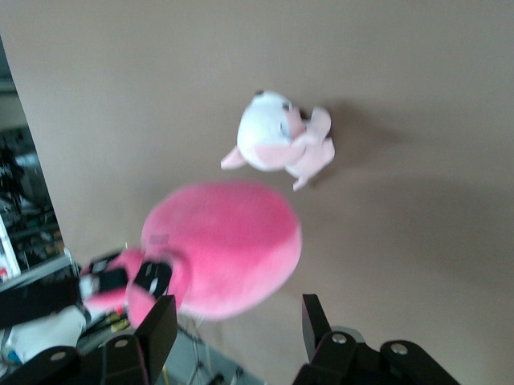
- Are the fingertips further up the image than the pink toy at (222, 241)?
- No
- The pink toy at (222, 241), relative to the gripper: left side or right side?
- Left
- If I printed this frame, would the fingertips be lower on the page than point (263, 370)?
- No
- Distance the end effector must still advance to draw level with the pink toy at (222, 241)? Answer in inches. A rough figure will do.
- 6 inches
